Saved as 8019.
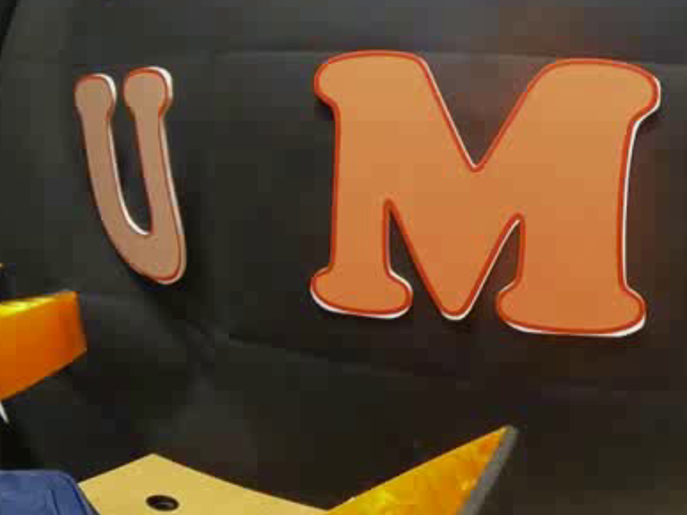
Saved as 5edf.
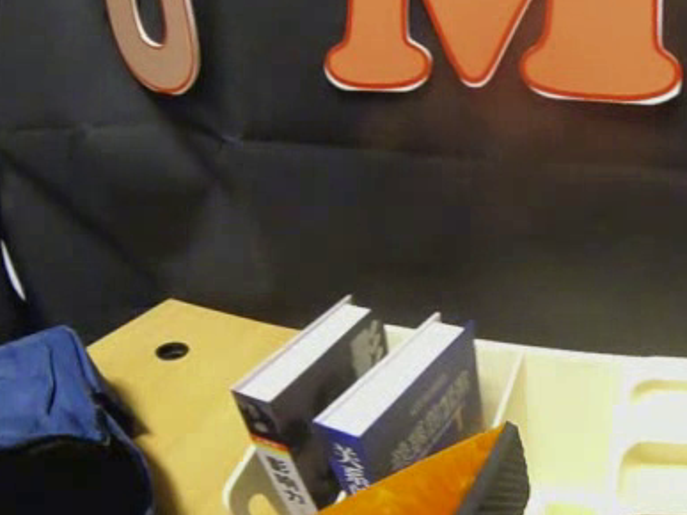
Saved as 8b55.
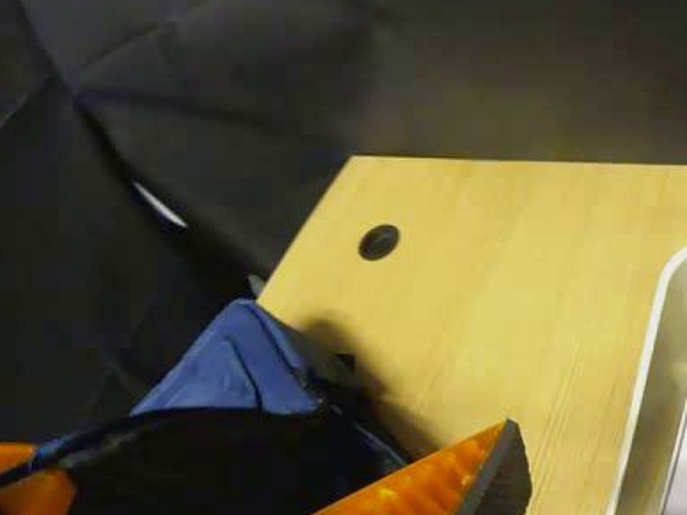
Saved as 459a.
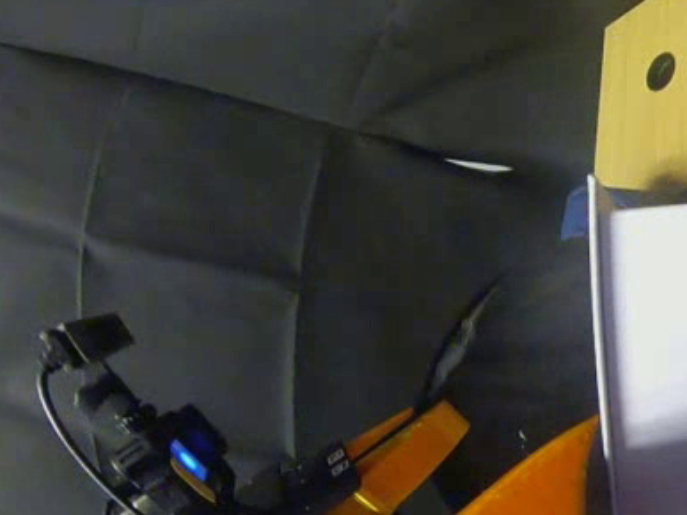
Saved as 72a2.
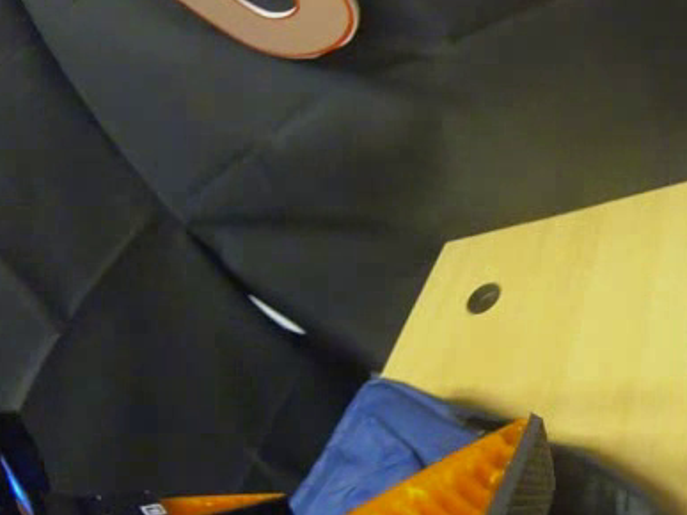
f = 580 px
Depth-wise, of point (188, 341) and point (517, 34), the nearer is point (517, 34).
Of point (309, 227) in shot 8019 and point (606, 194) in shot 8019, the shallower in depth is point (606, 194) in shot 8019.
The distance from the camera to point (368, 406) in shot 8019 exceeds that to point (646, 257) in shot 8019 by 19.1 centimetres.
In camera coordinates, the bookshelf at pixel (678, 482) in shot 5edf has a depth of 29.1 centimetres.
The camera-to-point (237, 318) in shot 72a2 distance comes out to 97.6 centimetres.
